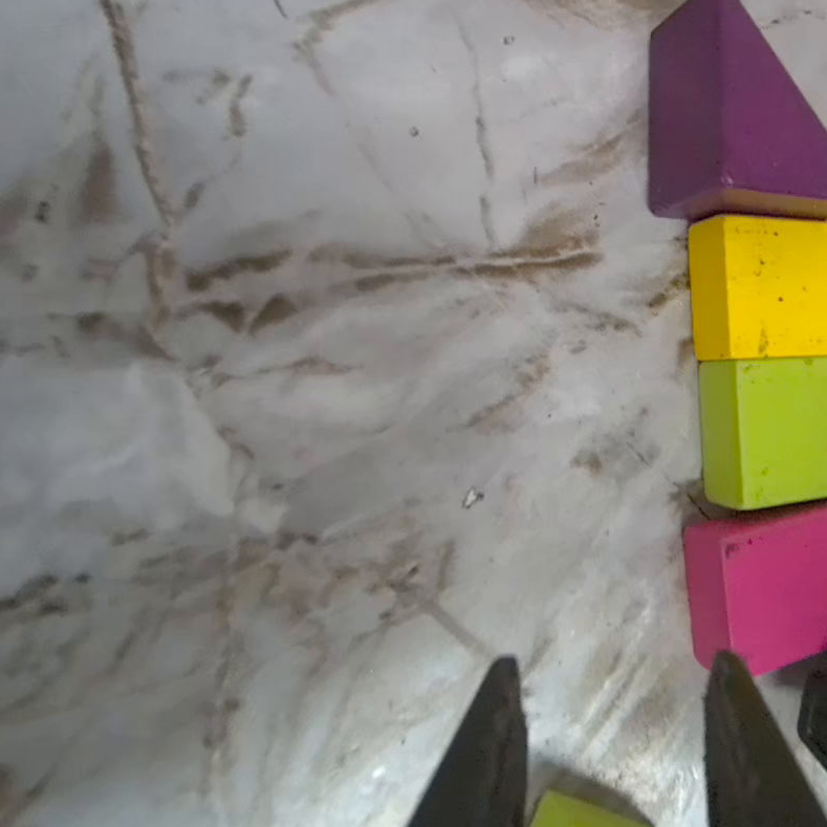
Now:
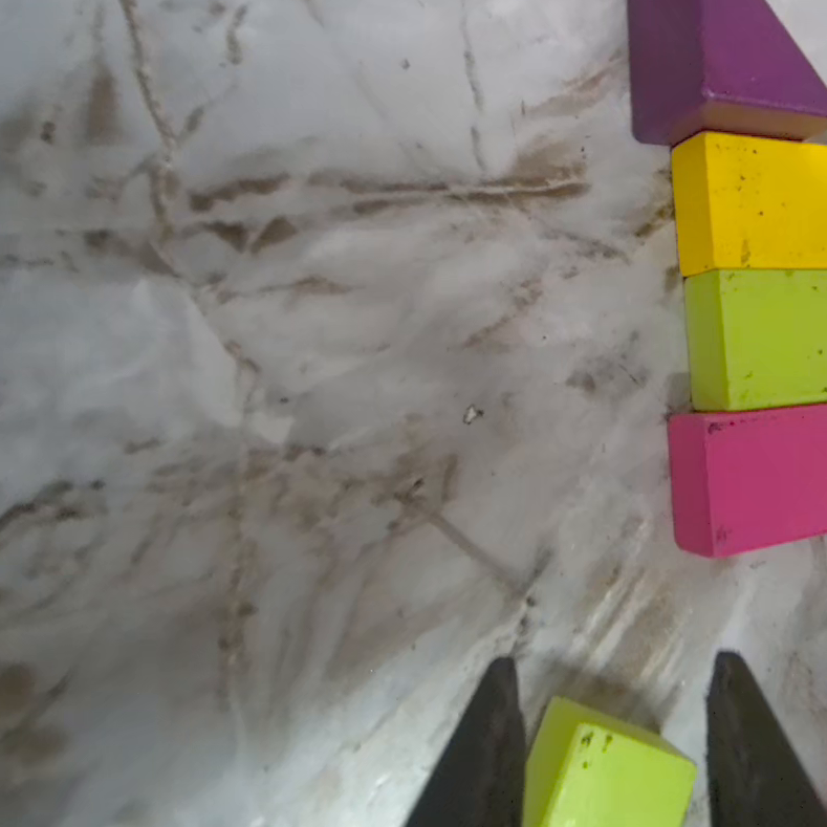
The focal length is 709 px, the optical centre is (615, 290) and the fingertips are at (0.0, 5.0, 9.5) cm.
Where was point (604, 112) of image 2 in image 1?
[619, 177]
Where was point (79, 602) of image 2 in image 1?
[60, 699]
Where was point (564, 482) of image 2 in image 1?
[565, 566]
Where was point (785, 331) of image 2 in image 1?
[803, 423]
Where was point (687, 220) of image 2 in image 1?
[703, 303]
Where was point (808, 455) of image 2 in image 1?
[825, 551]
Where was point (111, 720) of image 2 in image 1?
[90, 821]
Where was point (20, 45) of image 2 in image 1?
[16, 122]
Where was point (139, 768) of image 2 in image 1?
out of view
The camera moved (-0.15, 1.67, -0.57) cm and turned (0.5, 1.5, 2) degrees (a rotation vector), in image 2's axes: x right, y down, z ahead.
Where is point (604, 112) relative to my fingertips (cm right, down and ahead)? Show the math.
In image 1: (619, 177)
Lens distortion: small
Without the rotation = (619, 177) rotated by (-0.5, -1.5, -2) degrees = (597, 184)
Shift in y = 184 - 112 = 72 px
Pixels from centre = 184 - 290 = -106 px
Depth = (focal length × move down - pixels from centre × move ahead) / shift = (709 × 1.67 - (-106) × (-0.57)) / 72 = (1184.03 - 60.42) / 72 = 1123.61 / 72 = 15.6 cm
Right of the camera ≈ -0.2 cm
Down from the camera ≈ -3.7 cm
Offset = (right, down, depth) - fingertips = (-0.2, -3.7, 15.6) - (0.0, 5.0, 9.5) = (-0.2, -8.7, 6.1) cm
Between the fingers? no
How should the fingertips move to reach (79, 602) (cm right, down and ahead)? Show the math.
In image 1: (60, 699)
Lens distortion: small
Without the rotation = (60, 699) rotated by (-0.5, -1.5, -2) degrees = (42, 736)
Shift in y = 736 - 602 = 134 px
Pixels from centre = 736 - 290 = 446 px
Depth = (focal length × move down - pixels from centre × move ahead) / shift = (709 × 1.67 - 446 × (-0.57)) / 134 = (1184.03 - (-254.22)) / 134 = 1438.25 / 134 = 10.7 cm
Right of the camera ≈ -8.1 cm
Down from the camera ≈ 4.4 cm
Offset = (right, down, depth) - fingertips = (-8.1, 4.4, 10.7) - (0.0, 5.0, 9.5) = (-8.1, -0.6, 1.2) cm
Between the fingers? no
